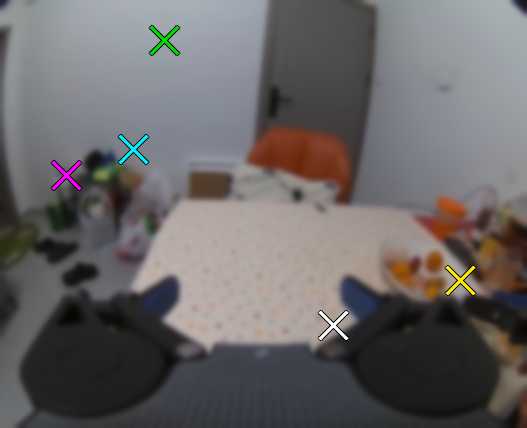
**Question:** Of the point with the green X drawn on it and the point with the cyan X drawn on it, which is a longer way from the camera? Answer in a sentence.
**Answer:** I think the point with the cyan X drawn on it.

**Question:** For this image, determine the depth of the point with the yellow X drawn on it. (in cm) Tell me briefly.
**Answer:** About 36.5 cm from the camera.

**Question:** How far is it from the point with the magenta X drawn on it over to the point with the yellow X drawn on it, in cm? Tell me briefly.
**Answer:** Estimated: 232.1 cm.

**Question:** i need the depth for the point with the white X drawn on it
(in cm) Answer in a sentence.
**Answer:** It's about 31.9 cm away.

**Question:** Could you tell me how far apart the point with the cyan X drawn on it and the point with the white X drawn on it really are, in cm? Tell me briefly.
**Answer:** Looks like 190.6 cm.

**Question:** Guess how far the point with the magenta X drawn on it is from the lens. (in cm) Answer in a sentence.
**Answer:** The depth is 148.9 cm.

